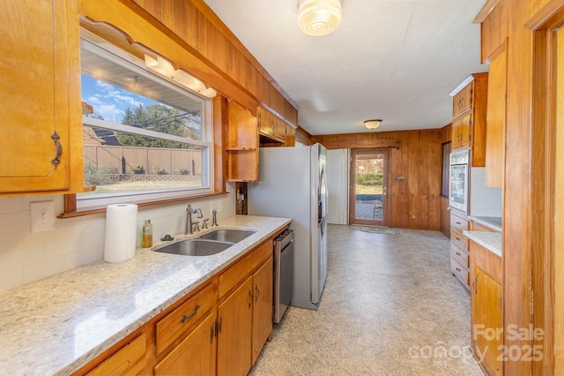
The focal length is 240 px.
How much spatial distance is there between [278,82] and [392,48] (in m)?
1.24

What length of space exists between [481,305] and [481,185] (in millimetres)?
1707

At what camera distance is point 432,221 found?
5.75 metres

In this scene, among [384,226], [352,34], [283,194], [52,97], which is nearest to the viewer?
[52,97]

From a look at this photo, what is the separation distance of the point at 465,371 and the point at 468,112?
98.9 inches

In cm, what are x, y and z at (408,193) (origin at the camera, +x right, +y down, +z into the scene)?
(318, 14, 596)

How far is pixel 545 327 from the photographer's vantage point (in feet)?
3.74

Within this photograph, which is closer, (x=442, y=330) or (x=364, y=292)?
(x=442, y=330)

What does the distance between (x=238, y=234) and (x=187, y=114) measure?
1196 mm

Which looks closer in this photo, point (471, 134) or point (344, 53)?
point (344, 53)

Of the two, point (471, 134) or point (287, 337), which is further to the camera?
point (471, 134)

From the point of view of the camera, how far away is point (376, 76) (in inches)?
105

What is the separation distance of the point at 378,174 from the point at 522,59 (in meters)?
5.22

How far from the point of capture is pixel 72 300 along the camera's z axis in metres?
0.86

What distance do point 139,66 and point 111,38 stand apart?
33cm

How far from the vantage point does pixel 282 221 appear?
231 cm

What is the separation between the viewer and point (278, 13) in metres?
1.64

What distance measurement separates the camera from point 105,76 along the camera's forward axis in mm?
1471

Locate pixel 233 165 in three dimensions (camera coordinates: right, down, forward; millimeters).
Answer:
(-527, -242, 2553)

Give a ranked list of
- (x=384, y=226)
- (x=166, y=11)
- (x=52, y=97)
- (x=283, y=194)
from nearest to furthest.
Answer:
(x=52, y=97) < (x=166, y=11) < (x=283, y=194) < (x=384, y=226)

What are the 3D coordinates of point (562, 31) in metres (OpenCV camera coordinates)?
(1.27, -0.71, 1.07)

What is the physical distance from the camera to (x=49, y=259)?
42.0 inches

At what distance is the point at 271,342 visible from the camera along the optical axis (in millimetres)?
1978
